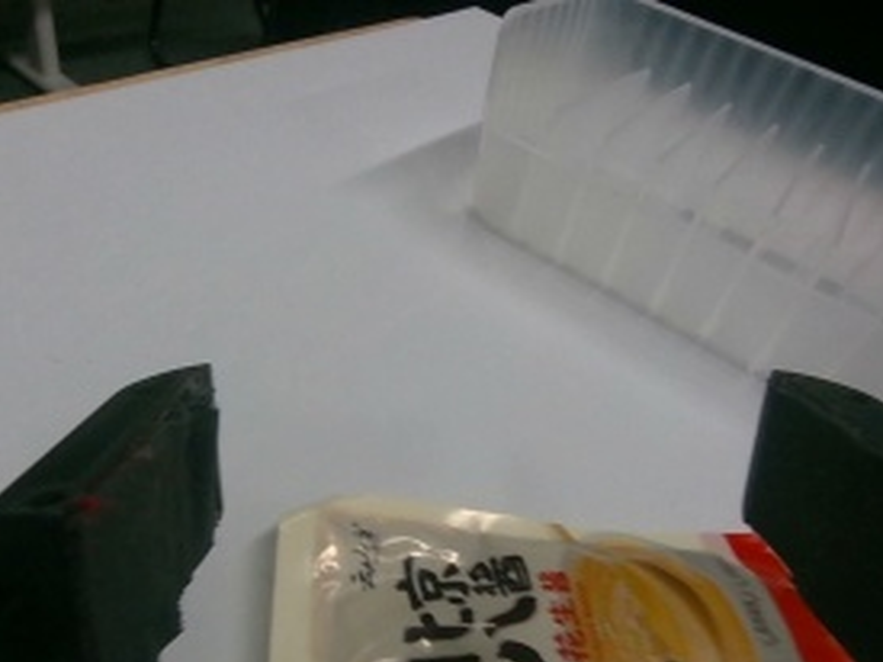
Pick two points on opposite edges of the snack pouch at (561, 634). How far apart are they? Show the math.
Actual size ≈ 14.0 cm
Edges: (274, 634), (794, 634)
Size in pixels = 794 - 274 = 520 px
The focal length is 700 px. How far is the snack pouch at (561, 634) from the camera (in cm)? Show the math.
Distance = focal length * actual size / size in pixels = 700 * 14.0 / 520 = 18.8 cm
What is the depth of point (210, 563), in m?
0.19
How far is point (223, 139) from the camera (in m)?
0.35
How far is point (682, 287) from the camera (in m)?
0.29
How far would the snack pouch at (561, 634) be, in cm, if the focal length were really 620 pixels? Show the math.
Distance = focal length * actual size / size in pixels = 620 * 14.0 / 520 = 16.7 cm
